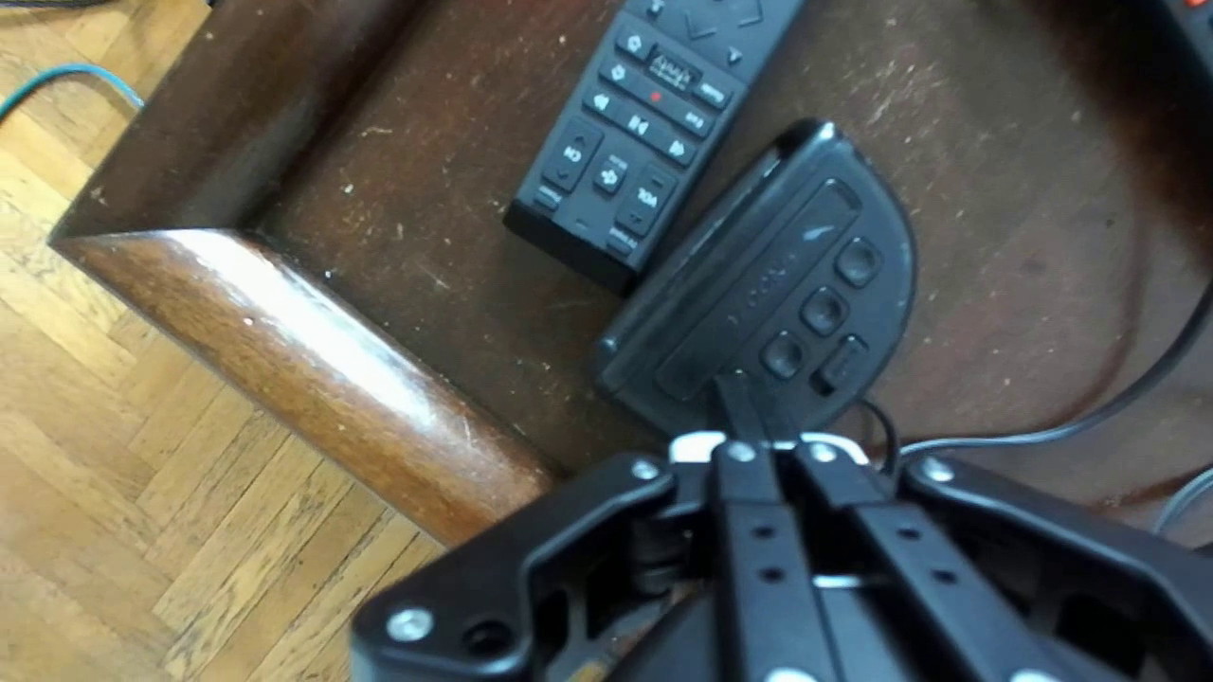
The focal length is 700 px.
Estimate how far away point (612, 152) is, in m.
0.20
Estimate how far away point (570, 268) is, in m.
0.22
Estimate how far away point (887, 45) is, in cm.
21.4
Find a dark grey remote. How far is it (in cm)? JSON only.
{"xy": [679, 58], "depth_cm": 19.5}
